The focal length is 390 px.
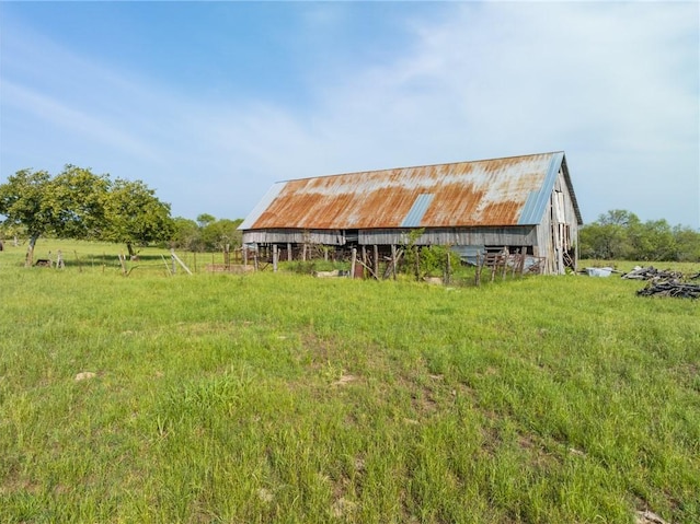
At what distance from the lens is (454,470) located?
3.34 meters

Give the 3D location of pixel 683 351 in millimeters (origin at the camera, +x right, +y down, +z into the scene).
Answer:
(5234, 1411, 6087)

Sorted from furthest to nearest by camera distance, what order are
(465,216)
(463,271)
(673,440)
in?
(465,216), (463,271), (673,440)

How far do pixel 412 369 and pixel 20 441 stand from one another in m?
4.48

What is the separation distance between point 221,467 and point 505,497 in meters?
2.32

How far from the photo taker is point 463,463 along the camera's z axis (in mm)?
3377

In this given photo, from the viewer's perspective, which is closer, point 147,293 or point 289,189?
point 147,293

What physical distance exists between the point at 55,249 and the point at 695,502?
173 ft

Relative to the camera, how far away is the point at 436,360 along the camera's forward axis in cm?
580

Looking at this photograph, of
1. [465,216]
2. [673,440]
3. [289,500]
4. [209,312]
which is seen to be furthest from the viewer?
[465,216]

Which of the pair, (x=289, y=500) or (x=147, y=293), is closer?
(x=289, y=500)

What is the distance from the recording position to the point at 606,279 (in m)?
17.2

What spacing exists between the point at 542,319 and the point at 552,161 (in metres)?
17.4

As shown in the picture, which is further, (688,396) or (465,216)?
(465,216)

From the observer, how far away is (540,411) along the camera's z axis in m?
4.26

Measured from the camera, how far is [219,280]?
15062mm

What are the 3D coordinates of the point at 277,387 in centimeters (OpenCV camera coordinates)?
(-92, 160, 490)

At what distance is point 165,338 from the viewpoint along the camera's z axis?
23.0 feet

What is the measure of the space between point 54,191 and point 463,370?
84.0 feet

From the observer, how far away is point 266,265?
24585 millimetres

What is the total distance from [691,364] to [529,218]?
14310 mm

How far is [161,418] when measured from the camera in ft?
13.6

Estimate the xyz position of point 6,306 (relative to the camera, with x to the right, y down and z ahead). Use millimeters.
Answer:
(-8717, 1136, 9783)
